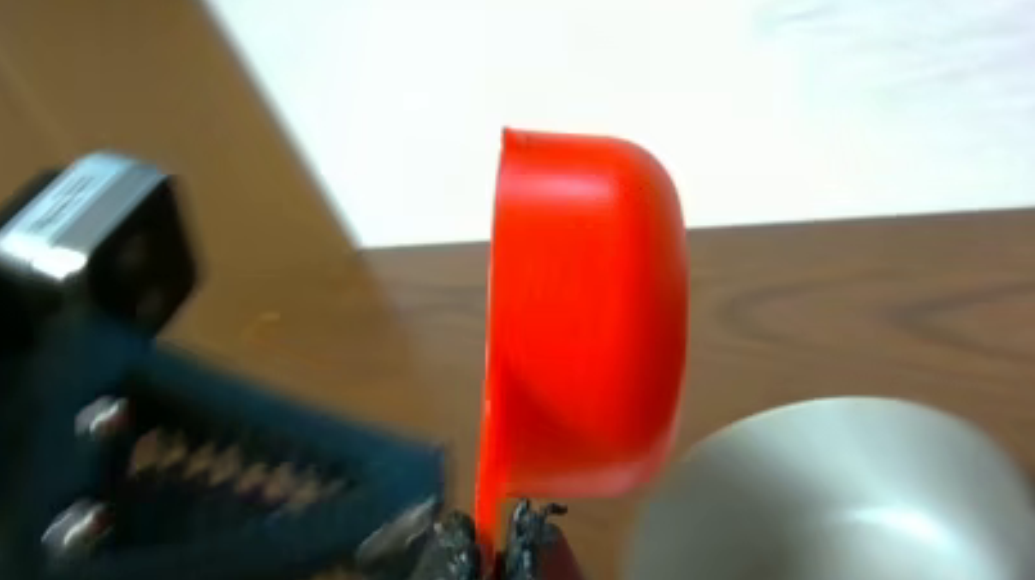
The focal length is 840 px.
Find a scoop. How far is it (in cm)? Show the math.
Position in the image: (584, 322)
Endpoints: (575, 497), (598, 136)
Apparent size = sqrt((598 - 575)^2 + (497 - 136)^2) = 362 px
Actual size: about 4.2 cm
Distance from the camera = focal length * actual size / apparent size = 840 * 4.2 / 362 = 9.7 cm
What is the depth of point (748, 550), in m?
0.304
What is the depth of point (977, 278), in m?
0.440
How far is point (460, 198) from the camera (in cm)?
84.8
